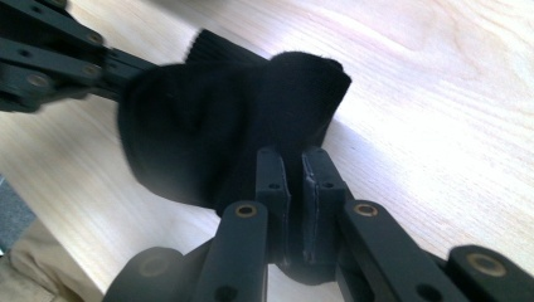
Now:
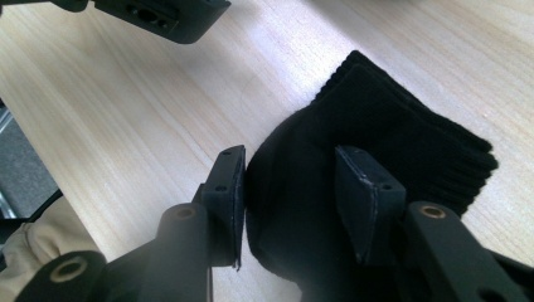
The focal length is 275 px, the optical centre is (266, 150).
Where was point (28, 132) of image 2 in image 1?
out of view
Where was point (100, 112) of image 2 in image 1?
[35, 121]
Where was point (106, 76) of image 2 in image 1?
hidden
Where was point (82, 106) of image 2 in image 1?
[22, 120]
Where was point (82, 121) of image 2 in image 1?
[23, 131]
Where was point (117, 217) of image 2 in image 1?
[56, 196]
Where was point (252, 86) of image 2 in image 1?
hidden
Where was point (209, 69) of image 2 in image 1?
hidden
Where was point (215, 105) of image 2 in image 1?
hidden
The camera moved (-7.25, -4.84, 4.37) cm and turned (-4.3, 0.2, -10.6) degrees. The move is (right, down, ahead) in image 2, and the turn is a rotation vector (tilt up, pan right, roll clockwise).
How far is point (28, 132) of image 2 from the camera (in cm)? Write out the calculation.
Match in image 1: out of view, so can't triangulate
Depth by eye: about 17.9 cm
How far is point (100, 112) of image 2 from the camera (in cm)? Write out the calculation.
Match in image 1: (35, 121)
Lens distortion: small
Without the rotation = (35, 121) rotated by (4.3, -0.2, 10.6) degrees = (41, 57)
Parallax in x = 41 - 100 = -59 px
Pixels from centre = 41 - 266 = -225 px
Depth = (focal length * move right - pixels from centre * move ahead) / parallax = (275 * (-7.25) - (-225) * 4.37) / (-59) = (-1993.75 - (-983.25)) / (-59) = -1010.5 / (-59) = 17.1 cm
